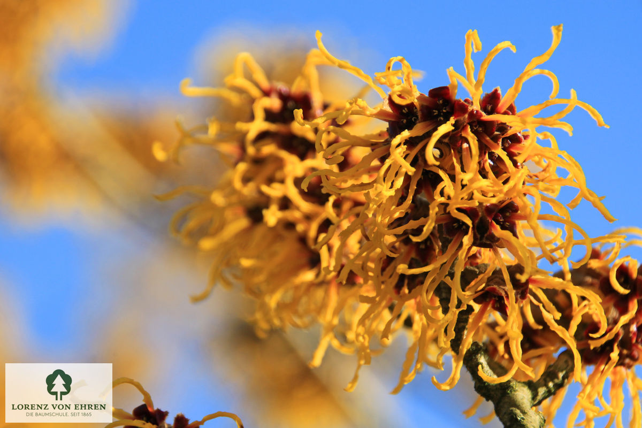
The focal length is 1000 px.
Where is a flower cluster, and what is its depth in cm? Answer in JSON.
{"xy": [269, 199], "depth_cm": 14.3}
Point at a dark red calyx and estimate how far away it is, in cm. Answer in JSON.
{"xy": [484, 222], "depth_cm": 10.3}
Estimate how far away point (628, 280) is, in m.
0.113
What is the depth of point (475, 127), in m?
0.103
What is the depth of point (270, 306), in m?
0.143
